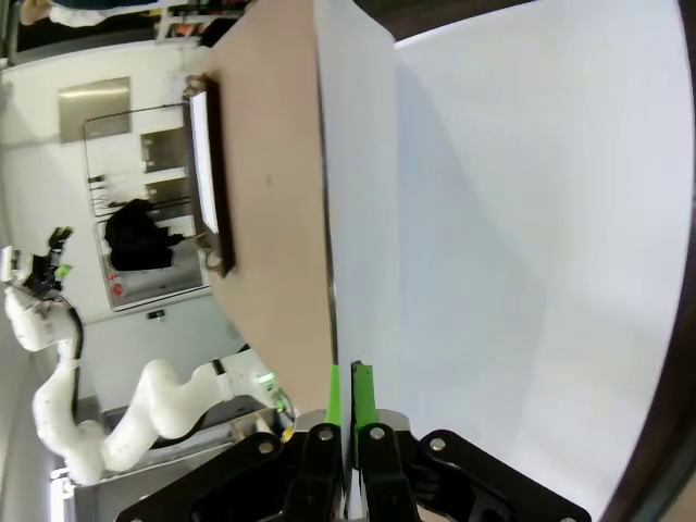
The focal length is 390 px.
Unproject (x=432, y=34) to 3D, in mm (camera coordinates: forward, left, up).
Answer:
(197, -47, 139)

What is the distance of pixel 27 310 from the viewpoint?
0.666 meters

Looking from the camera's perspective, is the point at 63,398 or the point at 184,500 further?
the point at 63,398

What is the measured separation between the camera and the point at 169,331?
4.411m

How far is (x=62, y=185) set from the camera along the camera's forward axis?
10.769ft

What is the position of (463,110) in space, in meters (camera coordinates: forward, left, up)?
(0.195, -0.061, 0.088)

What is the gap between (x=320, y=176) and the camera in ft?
1.188

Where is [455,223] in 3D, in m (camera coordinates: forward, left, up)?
(0.223, -0.061, 0.029)

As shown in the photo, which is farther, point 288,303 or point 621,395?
point 288,303

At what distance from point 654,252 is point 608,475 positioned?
4.66 inches

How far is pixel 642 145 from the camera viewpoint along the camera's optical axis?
0.118 m

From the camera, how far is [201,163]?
80.8 cm

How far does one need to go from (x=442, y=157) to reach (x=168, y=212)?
4313 mm

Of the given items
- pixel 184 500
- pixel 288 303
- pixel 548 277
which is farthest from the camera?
pixel 288 303

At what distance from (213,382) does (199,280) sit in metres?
3.849

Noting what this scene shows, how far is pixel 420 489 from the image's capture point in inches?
3.75

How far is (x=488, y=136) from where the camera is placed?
0.612 feet

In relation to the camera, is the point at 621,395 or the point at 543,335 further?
the point at 543,335

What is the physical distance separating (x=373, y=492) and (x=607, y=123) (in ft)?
0.520

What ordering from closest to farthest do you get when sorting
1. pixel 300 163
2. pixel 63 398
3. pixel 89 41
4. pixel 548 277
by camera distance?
pixel 548 277 → pixel 300 163 → pixel 63 398 → pixel 89 41

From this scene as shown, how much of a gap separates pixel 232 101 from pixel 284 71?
22.0cm

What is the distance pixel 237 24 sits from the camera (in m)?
0.483

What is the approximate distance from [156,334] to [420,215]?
4810 mm
